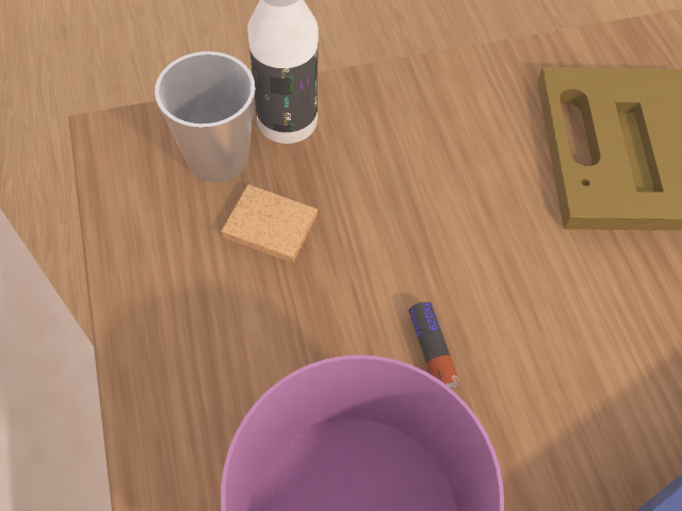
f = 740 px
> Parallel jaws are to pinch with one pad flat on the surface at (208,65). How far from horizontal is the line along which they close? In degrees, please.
8 degrees
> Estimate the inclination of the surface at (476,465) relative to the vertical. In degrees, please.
2 degrees
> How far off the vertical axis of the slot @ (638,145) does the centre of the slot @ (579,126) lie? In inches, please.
2.0 inches
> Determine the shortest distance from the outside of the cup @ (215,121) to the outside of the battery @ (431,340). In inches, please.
7.2 inches
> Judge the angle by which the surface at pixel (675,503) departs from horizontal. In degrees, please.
0 degrees
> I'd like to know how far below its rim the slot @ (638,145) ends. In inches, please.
0.5 inches
